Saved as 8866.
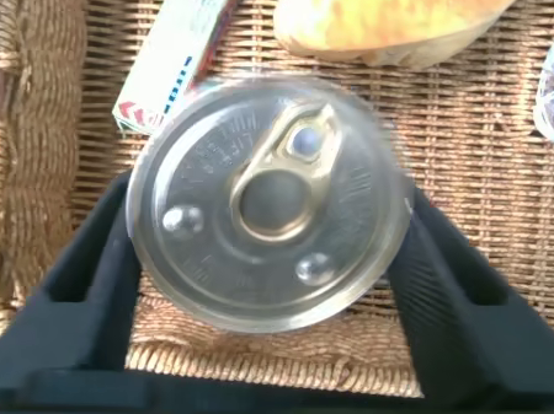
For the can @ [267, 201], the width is 6.5 cm.
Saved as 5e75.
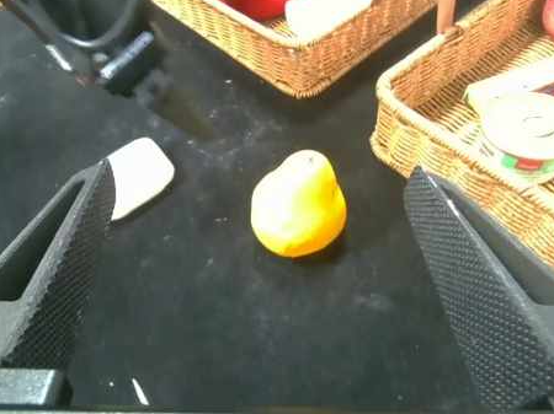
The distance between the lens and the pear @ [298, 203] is 27.9 cm.
